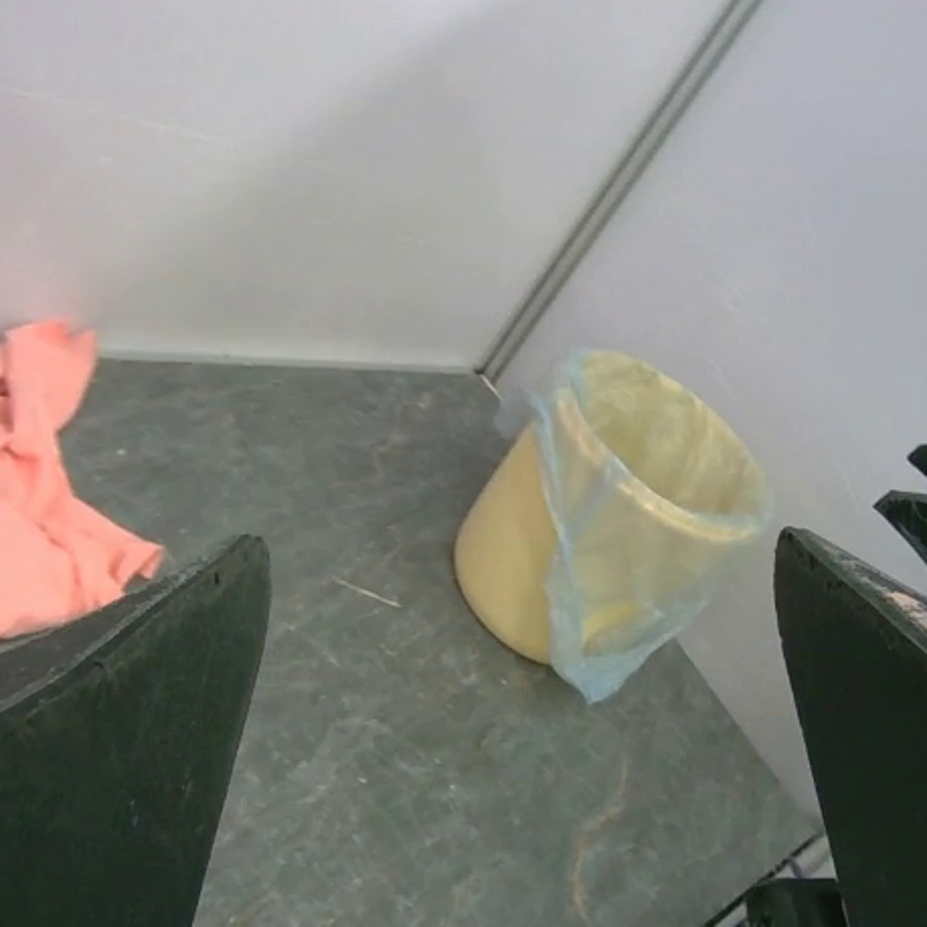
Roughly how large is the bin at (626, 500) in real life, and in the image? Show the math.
True size ≈ 31.9 cm
Edges: (502, 642), (694, 396)
Apparent size = √((694 − 502)² + (642 − 396)²) = 312 px
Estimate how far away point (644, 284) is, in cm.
108.9
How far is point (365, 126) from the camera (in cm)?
85.2
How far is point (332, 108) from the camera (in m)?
0.817
